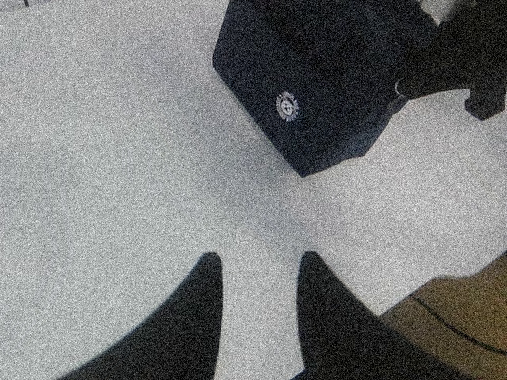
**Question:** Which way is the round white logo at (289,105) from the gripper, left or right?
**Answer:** right

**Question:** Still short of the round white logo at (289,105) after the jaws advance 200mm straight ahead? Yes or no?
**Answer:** Yes.

